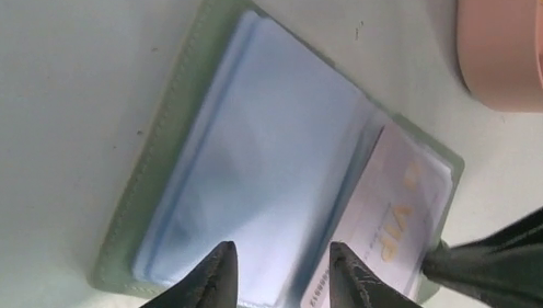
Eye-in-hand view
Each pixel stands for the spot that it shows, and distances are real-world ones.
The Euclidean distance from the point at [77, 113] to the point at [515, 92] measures 186mm.
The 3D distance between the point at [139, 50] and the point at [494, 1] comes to 154mm.
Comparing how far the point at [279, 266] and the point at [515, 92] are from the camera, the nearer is the point at [279, 266].
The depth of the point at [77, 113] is 140mm.
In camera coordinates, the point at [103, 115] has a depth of 144mm.
